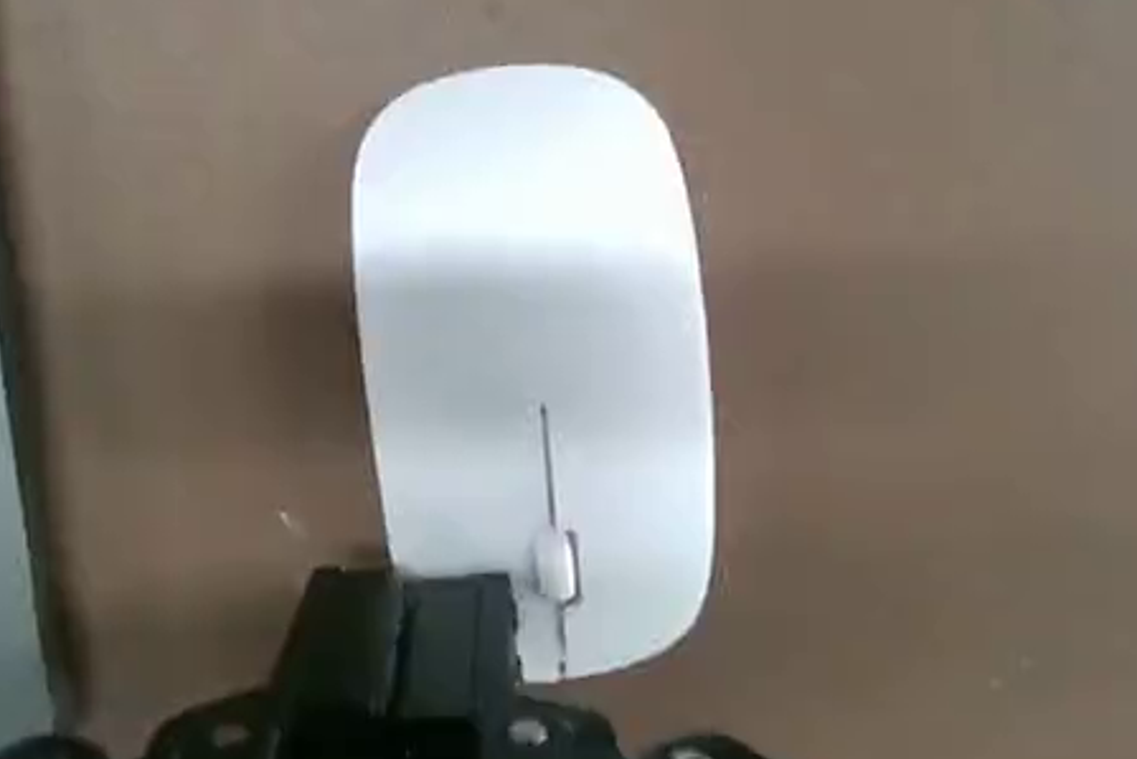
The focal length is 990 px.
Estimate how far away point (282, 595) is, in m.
0.186
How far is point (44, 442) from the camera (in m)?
0.180
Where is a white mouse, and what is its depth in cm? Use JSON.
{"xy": [526, 247], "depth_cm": 16.9}
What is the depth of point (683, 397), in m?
0.175
